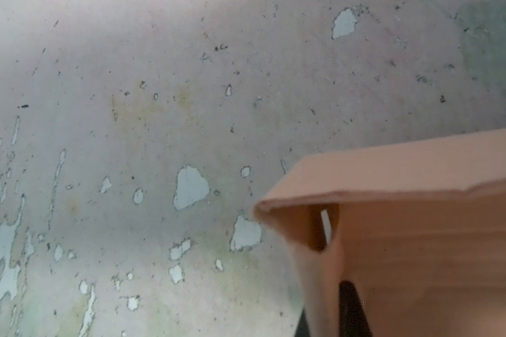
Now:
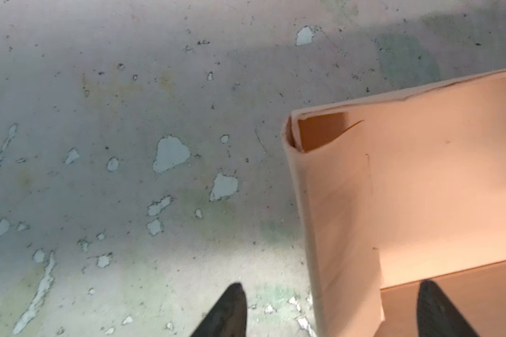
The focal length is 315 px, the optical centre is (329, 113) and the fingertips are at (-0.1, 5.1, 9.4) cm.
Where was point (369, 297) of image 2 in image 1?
out of view
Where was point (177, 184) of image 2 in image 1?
[197, 225]
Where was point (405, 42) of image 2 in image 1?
out of view
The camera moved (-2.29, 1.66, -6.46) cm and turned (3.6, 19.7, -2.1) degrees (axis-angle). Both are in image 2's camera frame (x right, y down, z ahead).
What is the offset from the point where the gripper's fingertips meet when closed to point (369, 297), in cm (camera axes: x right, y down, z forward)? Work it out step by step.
Same point in image 1: out of view, so can't triangulate
Depth ≈ 15.3 cm
Right of the camera ≈ 2.0 cm
Down from the camera ≈ 8.3 cm
Offset = (right, down, depth) - fingertips = (2.0, 8.3, 15.3) - (-0.1, 5.1, 9.4) = (2.1, 3.2, 5.9) cm
Would the fingertips close on that exact spot? no
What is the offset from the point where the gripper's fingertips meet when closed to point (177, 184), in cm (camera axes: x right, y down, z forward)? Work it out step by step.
Same point in image 1: (197, 225)
Lens distortion: small
With the camera's turn undone = (197, 225) rotated by (-3.6, -19.7, 2.1) degrees = (28, 272)
Shift in x = 28 - 177 = -149 px
Pixels from centre = 28 - 329 = -301 px
Depth = (focal length × move right - pixels from centre × move ahead) / shift = (315 × (-2.29) - (-301) × (-6.46)) / (-149) = (-721.35 - 1944.46) / (-149) = -2665.81 / (-149) = 17.9 cm
Right of the camera ≈ -8.6 cm
Down from the camera ≈ 3.7 cm
Offset = (right, down, depth) - fingertips = (-8.6, 3.7, 17.9) - (-0.1, 5.1, 9.4) = (-8.5, -1.4, 8.5) cm
Would the fingertips close on that exact spot? no
